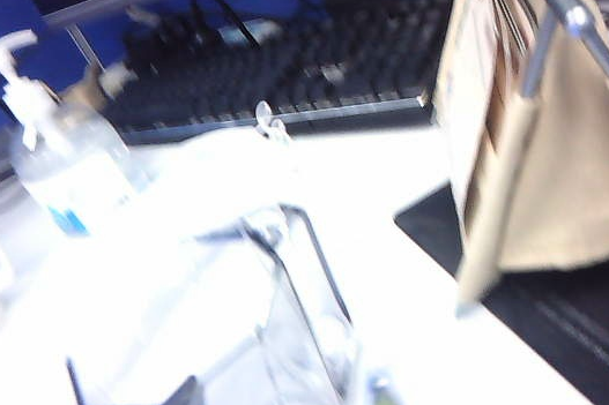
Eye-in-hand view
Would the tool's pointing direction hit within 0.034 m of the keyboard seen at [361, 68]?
no

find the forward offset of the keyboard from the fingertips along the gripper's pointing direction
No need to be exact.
0.36 m

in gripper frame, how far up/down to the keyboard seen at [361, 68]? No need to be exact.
0.07 m down

